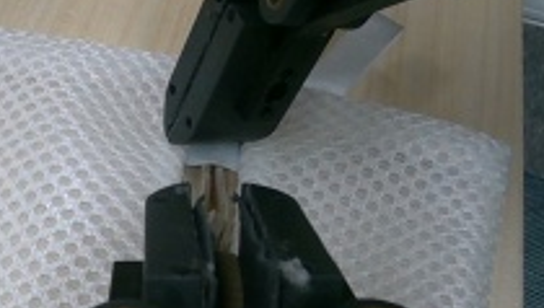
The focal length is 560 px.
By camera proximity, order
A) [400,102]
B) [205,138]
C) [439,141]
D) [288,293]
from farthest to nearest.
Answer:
[400,102], [439,141], [205,138], [288,293]

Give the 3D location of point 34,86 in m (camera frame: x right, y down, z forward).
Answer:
(-0.063, -0.018, 0.143)

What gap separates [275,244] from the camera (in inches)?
3.19

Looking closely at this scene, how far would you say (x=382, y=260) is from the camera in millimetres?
133

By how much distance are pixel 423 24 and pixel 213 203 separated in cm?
10.4

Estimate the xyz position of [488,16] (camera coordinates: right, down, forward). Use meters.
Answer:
(0.068, -0.044, 0.199)

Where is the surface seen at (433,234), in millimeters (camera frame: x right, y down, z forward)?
(36, 19, 136)

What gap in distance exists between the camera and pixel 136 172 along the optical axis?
13.4cm

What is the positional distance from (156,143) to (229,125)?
2.1 cm

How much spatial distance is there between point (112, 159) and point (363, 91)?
0.077 meters

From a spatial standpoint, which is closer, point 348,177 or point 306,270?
point 306,270

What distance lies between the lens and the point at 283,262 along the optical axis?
0.077 metres

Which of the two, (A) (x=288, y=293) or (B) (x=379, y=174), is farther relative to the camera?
(B) (x=379, y=174)

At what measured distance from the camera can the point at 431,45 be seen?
18.7cm

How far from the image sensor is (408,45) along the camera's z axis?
0.185 m

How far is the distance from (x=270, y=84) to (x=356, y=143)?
0.031 metres

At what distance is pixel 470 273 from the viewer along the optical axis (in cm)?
13.3

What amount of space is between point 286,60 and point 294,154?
0.028 meters

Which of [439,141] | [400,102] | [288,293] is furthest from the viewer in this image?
[400,102]

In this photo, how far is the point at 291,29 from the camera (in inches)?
4.51

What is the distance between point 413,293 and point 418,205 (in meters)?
0.021

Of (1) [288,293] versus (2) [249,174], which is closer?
(1) [288,293]

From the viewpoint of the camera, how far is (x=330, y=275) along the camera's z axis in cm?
7.4
